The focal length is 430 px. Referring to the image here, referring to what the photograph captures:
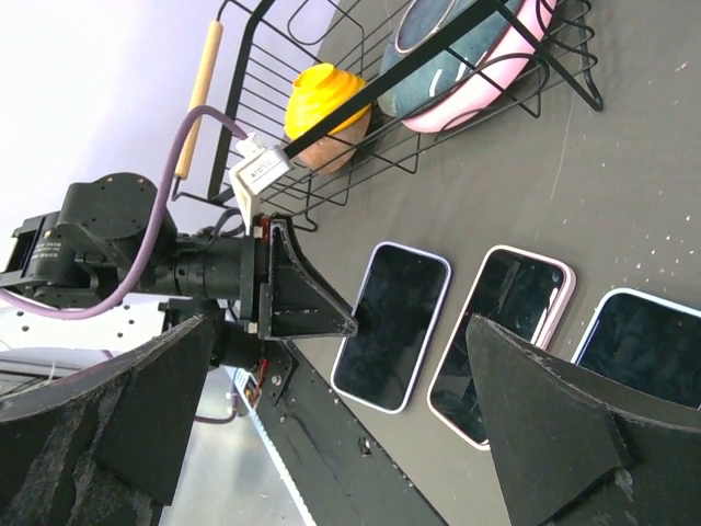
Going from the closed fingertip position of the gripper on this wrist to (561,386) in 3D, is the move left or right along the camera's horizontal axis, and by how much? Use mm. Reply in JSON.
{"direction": "right", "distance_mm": 47}

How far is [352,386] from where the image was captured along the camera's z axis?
1.420 ft

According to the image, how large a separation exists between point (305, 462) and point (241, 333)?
195 mm

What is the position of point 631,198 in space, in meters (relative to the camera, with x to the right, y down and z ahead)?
(0.193, -0.047, 0.292)

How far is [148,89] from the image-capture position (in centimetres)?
71.4

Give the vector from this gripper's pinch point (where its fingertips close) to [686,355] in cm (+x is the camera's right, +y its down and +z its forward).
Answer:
(19.3, 3.0, 9.0)

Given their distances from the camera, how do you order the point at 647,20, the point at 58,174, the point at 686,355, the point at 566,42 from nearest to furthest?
the point at 686,355
the point at 647,20
the point at 566,42
the point at 58,174

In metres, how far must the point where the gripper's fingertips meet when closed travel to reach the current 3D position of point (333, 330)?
0.232

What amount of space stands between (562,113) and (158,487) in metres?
0.379

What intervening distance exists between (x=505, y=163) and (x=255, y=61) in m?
0.536

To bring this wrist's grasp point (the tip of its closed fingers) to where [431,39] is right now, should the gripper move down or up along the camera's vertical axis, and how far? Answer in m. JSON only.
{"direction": "up", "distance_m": 0.160}

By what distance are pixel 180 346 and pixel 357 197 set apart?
45.0cm

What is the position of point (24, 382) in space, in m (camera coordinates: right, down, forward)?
(-0.574, 0.205, 0.748)

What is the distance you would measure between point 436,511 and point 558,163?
0.297m

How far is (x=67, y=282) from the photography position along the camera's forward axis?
1.105ft

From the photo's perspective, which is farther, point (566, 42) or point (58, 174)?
point (58, 174)

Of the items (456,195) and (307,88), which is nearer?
(456,195)

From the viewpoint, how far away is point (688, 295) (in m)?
0.252

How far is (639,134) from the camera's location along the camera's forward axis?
0.300 meters

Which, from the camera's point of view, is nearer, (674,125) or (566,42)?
(674,125)

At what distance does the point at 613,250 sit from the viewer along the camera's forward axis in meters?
0.292

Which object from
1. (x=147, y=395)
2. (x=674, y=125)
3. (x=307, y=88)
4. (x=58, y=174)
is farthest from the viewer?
(x=58, y=174)

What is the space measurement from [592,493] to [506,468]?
4.1 centimetres

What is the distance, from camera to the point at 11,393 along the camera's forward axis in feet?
2.410

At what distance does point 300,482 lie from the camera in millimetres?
481

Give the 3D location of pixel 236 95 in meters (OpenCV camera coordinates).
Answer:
(-0.159, -0.237, 0.593)

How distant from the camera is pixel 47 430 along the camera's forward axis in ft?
0.219
